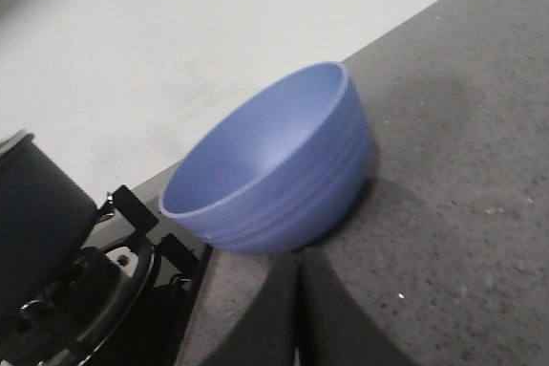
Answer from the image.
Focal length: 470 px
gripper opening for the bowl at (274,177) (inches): 4.6
